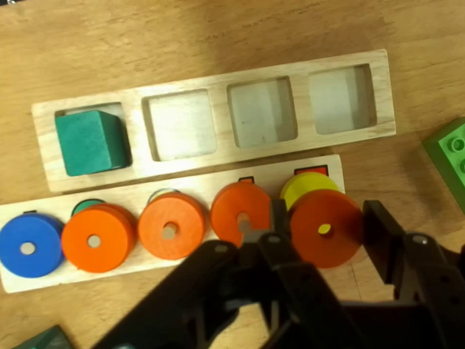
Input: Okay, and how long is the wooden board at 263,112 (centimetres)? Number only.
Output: 21.0
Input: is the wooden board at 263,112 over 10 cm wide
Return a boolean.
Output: false
